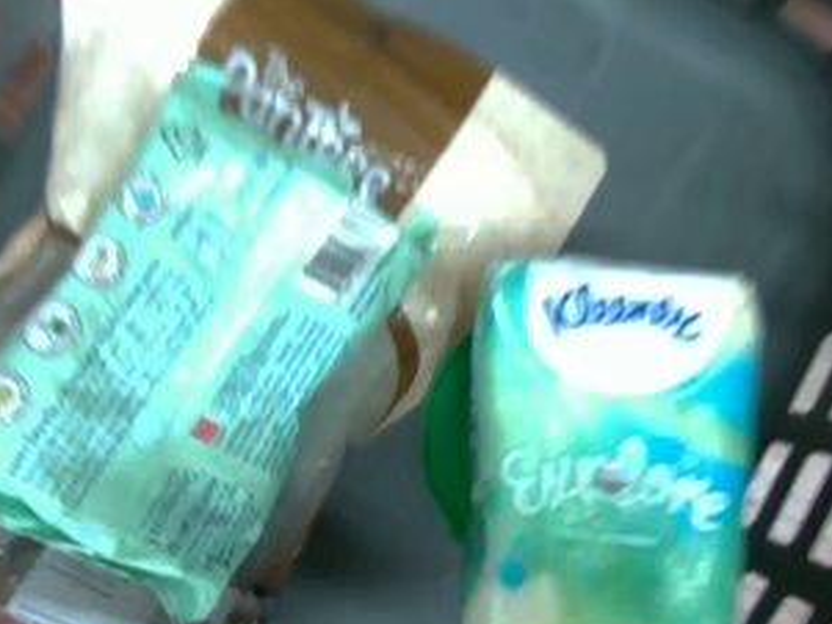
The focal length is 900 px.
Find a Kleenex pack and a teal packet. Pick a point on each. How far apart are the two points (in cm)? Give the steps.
Kleenex pack: pixel (612, 343), depth ≈ 16.6 cm
Teal packet: pixel (114, 440), depth ≈ 21.3 cm
Difference across the image ≈ 11.5 cm
Depth difference = 21.3 - 16.6 = 4.7 cm
Total distance = √(difference across the image² + depth difference²) = √(11.5² + 4.7²) = 12.4 cm
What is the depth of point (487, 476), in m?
0.168
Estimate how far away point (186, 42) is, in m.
0.237
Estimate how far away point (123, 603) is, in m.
0.234
